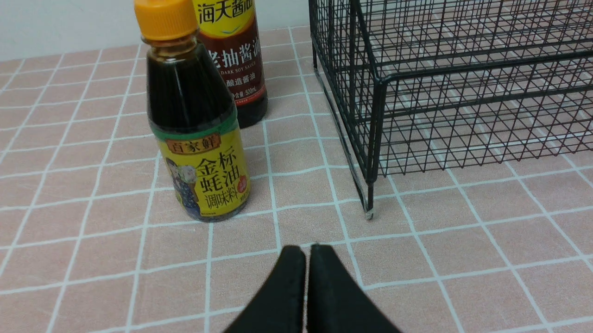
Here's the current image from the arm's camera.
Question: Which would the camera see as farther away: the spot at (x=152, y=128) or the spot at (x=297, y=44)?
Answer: the spot at (x=297, y=44)

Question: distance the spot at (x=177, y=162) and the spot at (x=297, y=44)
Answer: 302 mm

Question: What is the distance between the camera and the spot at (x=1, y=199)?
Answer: 333 mm

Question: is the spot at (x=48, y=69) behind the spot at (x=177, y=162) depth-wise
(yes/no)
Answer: yes

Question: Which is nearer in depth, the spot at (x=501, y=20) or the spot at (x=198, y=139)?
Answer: the spot at (x=198, y=139)

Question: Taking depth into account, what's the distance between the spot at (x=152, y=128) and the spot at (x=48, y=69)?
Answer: 328 mm

